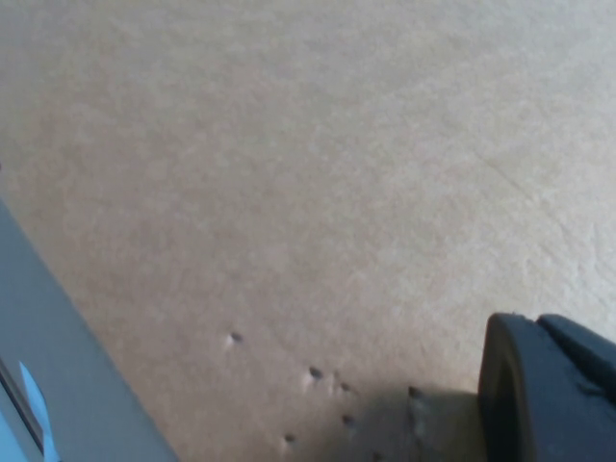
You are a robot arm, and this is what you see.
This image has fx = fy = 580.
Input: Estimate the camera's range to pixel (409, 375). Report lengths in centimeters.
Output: 11.9 cm
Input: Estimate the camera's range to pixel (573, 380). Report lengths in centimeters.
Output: 8.7 cm
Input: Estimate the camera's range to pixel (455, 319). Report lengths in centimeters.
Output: 12.7 cm
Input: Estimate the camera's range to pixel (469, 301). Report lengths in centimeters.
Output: 13.0 cm
